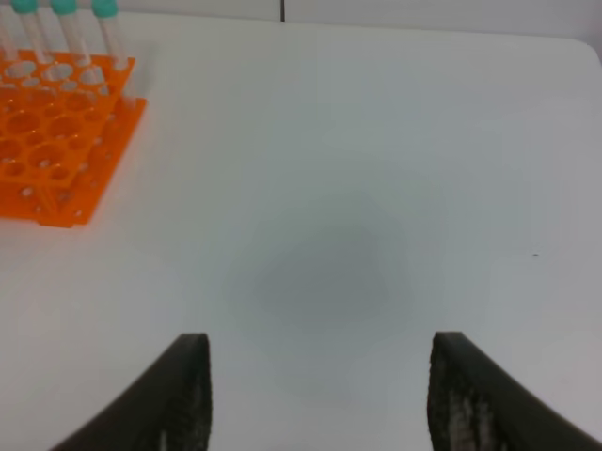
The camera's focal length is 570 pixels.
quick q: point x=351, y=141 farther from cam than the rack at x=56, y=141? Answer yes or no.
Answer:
Yes.
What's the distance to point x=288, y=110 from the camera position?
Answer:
Maybe 0.544 metres.
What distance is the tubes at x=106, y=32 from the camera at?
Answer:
0.479 metres or so.
